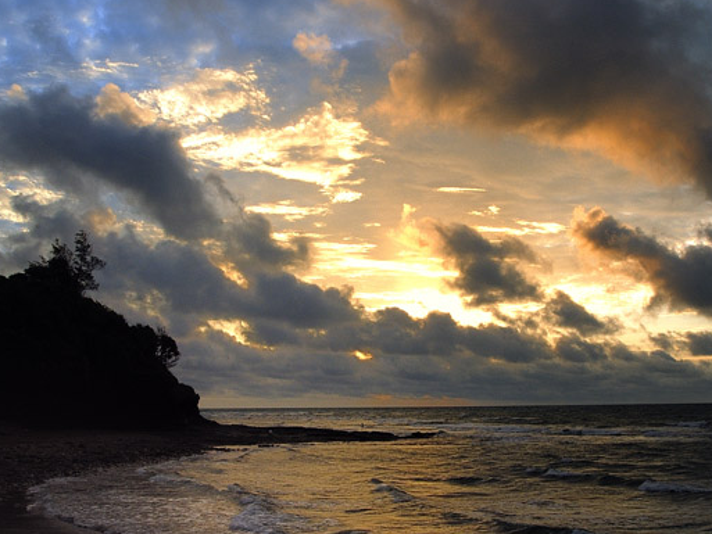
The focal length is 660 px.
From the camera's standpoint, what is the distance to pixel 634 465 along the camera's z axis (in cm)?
3294

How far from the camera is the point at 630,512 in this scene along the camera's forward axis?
742 inches

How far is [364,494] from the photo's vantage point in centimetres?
2379

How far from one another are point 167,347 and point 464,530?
2537 inches

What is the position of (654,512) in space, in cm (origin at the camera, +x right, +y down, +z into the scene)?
(885, 731, 1864)

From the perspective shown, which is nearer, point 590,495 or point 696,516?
point 696,516

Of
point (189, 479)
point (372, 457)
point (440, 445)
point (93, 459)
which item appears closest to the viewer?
point (189, 479)

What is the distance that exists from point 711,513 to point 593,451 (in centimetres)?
2713

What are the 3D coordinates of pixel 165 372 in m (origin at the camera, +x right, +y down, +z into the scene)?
(-18.76, 10.62, 65.94)

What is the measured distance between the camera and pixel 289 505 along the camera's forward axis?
2089 centimetres

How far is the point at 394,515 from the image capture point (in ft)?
62.2

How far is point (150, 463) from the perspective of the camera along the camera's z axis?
114 ft

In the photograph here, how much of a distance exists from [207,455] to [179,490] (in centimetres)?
1965

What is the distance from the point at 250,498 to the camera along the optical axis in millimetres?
21935

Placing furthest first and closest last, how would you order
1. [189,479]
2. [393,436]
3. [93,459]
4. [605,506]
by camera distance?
[393,436], [93,459], [189,479], [605,506]

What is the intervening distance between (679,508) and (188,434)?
47.5 m

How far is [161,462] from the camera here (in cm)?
3591

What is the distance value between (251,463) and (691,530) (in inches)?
1016

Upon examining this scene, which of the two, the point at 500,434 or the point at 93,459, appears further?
the point at 500,434

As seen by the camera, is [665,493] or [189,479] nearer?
[665,493]

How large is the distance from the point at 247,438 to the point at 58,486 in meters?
37.2

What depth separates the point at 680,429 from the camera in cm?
7054

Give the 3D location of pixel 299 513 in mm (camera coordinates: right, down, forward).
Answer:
(-1675, 7369, 19280)
